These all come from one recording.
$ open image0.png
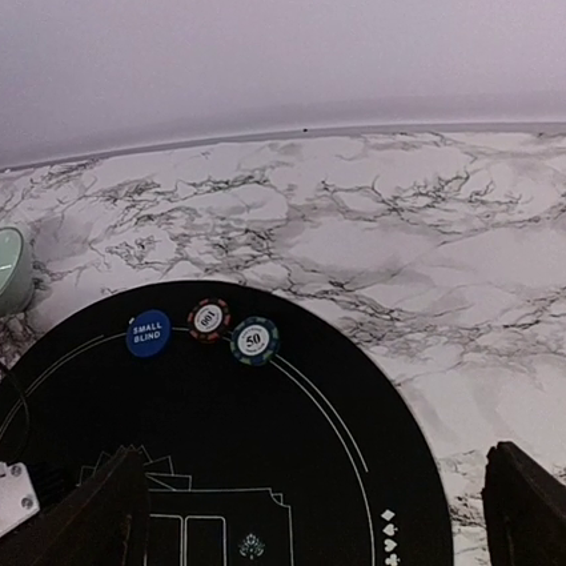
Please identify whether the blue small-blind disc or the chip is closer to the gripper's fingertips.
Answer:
chip
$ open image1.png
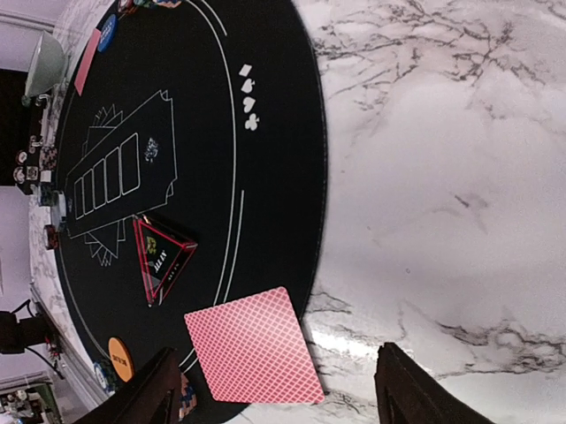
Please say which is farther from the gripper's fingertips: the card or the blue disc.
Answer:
blue disc
